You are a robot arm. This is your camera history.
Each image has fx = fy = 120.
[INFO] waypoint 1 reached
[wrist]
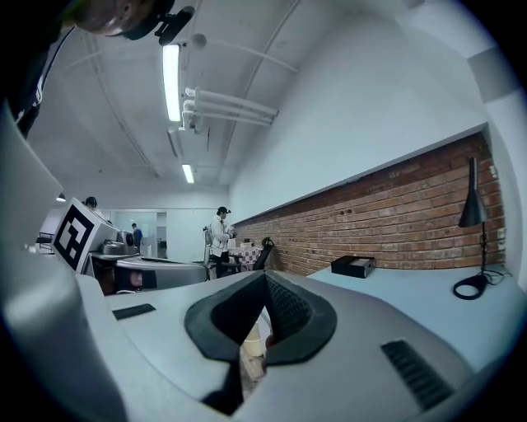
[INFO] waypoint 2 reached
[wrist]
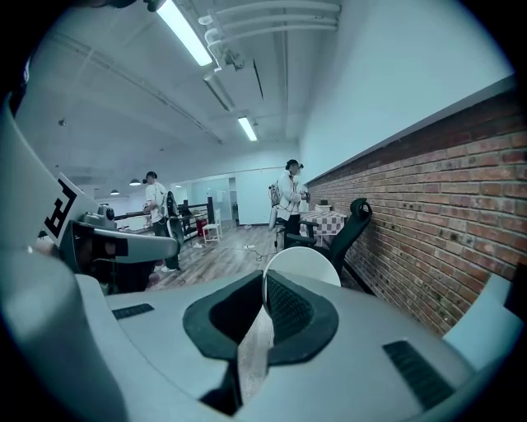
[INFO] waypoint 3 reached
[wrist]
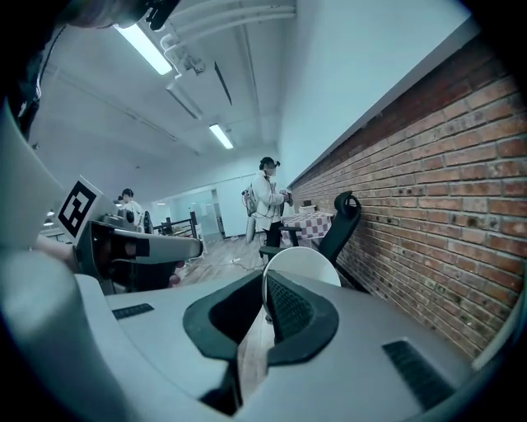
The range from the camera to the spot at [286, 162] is 301 centimeters.
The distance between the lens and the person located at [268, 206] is 169 centimeters.
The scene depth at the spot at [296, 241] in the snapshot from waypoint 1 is 150 centimeters.
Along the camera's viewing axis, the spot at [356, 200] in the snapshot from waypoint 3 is 79 centimeters out.
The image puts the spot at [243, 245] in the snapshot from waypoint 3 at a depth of 344 centimeters.
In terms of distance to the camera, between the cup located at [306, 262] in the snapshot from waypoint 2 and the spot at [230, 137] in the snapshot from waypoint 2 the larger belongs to the spot at [230, 137] in the snapshot from waypoint 2.
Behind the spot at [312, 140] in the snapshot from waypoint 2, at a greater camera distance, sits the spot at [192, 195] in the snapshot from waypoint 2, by 281 centimeters.
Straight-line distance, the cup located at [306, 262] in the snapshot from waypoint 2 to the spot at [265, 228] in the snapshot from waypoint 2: 425 centimeters.
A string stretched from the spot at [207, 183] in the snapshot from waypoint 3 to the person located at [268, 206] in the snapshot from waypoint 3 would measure 358 centimeters.
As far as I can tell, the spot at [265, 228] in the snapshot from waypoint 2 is 433 centimeters from the camera.
